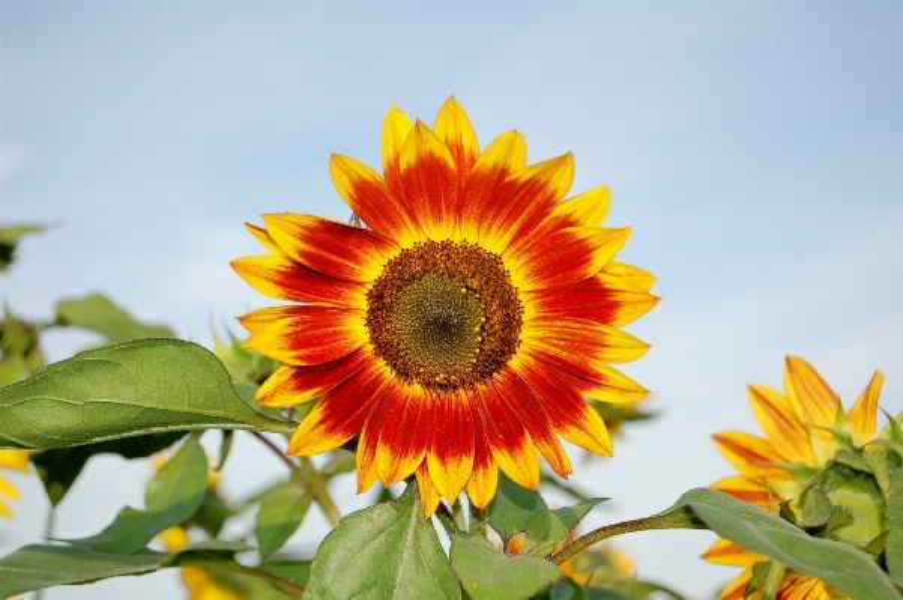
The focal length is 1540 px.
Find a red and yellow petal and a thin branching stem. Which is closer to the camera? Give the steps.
Red and yellow petal: at (331, 245), depth ≈ 52.4 cm
Thin branching stem: at (307, 478), depth ≈ 62.9 cm
Compare the depths: 52.4 < 62.9
Closer: red and yellow petal
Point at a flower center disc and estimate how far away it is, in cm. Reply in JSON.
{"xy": [443, 315], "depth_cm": 55.1}
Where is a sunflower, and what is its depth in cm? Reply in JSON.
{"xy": [449, 312], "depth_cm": 55.0}
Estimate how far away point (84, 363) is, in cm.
48.0
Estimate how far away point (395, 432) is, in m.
0.516
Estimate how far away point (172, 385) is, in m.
0.496
